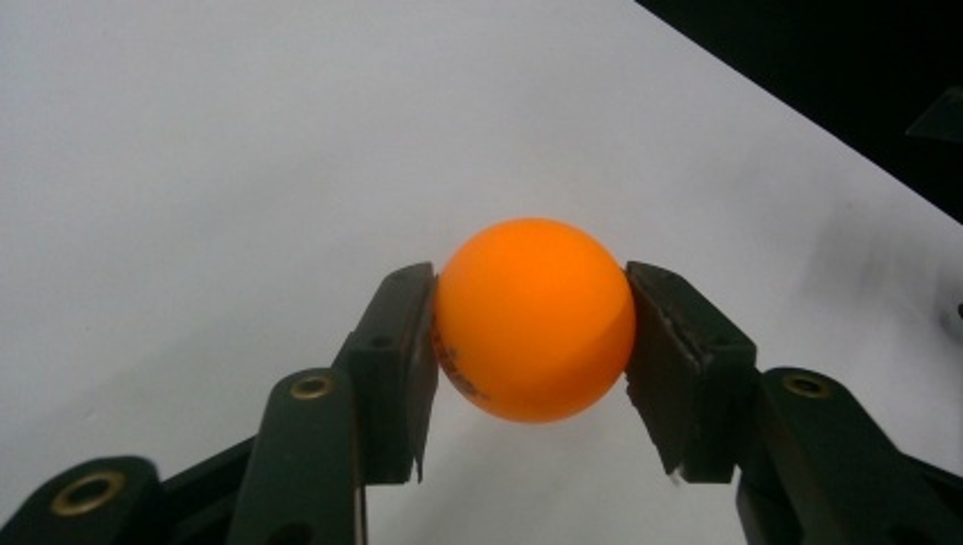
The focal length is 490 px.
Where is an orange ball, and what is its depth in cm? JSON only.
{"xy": [532, 332], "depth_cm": 7.3}
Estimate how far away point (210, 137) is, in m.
0.229
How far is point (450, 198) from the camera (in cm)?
25.0
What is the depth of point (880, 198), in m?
0.379
